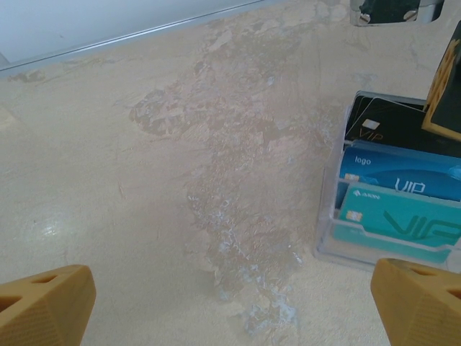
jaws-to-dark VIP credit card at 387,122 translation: 12.5 centimeters right; 1.0 centimeters up; 14.6 centimeters forward
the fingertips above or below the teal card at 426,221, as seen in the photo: below
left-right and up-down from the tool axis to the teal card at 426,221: 14.7 centimeters right; 5.2 centimeters down
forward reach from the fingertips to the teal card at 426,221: 10.1 centimeters
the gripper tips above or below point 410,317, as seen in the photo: above
